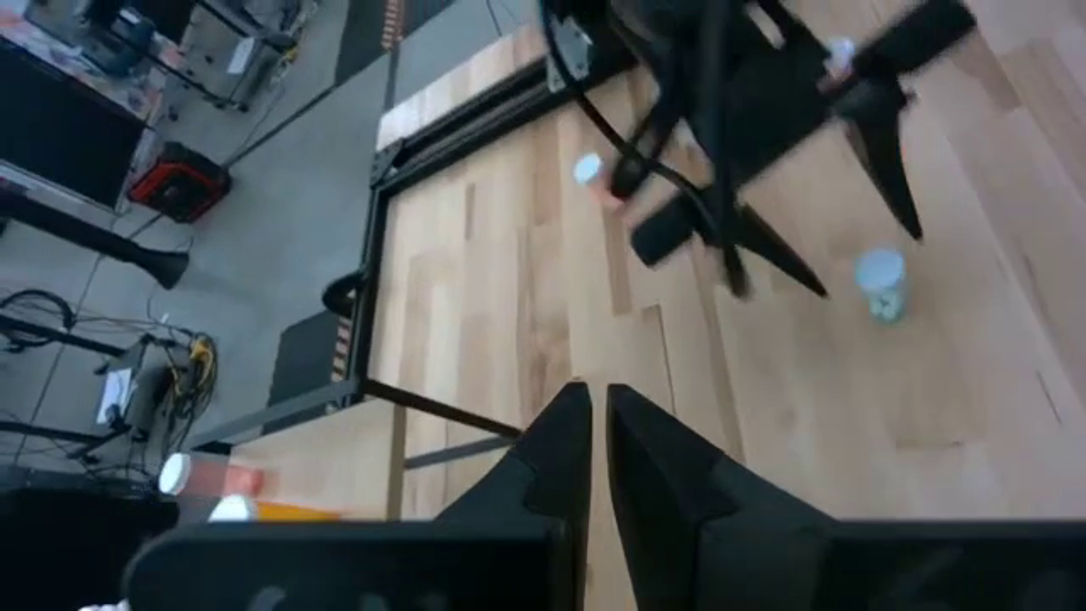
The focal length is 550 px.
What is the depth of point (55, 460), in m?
2.67
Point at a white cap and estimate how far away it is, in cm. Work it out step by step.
Pixel: (175, 472)
Endpoints: (168, 492), (181, 454)
Size in the image = √((181 - 168)² + (492 - 454)²) = 40 px
True size ≈ 2.6 cm
Distance from the camera = focal length · true size / size in the image = 550 · 2.6 / 40 = 35.8 cm
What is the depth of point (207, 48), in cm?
393.9
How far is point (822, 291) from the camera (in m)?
0.32
